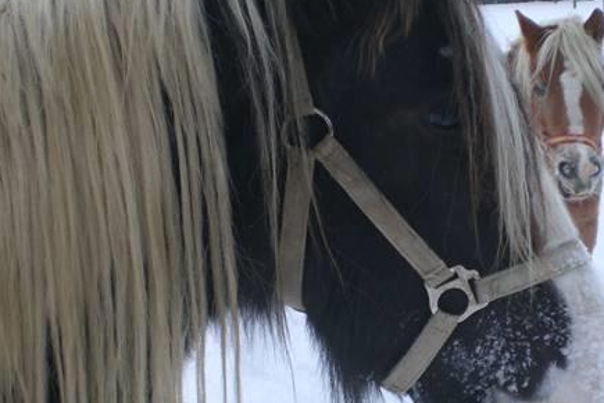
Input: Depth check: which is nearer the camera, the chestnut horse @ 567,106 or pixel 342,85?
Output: Pixel 342,85.
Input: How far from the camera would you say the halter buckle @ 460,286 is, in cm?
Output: ~96.8 centimetres.
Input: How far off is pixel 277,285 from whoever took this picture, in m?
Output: ~0.974 metres.
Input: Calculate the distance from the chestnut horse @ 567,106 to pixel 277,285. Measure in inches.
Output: ~73.7 inches.
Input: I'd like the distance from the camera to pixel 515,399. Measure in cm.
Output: ~102.5 centimetres.
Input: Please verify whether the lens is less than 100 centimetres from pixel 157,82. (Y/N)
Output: Y.
